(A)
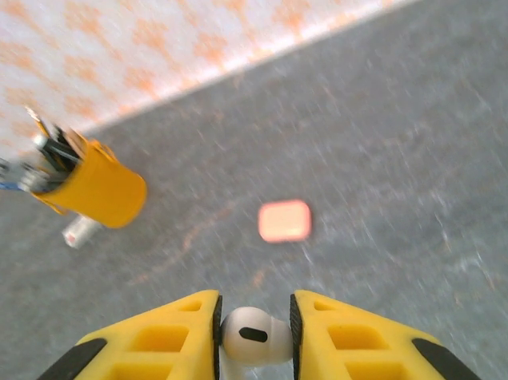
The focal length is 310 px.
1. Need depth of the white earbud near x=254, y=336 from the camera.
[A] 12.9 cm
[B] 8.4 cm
B
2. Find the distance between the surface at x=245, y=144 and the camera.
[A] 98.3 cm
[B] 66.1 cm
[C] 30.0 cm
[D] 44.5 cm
D
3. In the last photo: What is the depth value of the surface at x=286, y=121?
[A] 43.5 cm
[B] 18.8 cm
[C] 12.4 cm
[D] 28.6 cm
A
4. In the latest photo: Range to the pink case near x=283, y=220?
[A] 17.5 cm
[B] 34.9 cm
B
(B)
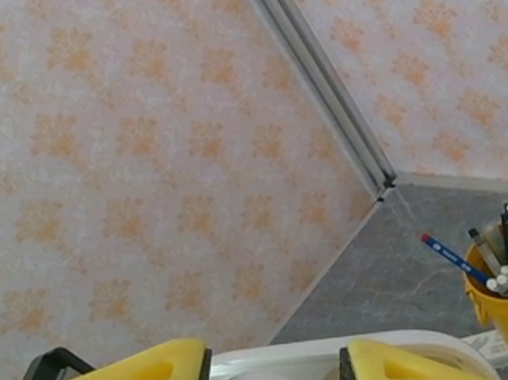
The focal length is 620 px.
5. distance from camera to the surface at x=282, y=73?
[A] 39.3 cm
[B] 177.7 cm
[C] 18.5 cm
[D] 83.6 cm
D
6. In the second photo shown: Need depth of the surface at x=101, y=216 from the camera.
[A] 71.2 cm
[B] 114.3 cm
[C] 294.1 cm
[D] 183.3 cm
A
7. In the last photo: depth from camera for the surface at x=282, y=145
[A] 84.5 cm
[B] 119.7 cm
A
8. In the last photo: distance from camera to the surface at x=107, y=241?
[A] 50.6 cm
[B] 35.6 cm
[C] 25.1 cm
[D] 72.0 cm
D
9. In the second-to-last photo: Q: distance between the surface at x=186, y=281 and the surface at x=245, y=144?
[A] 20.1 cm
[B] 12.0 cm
A
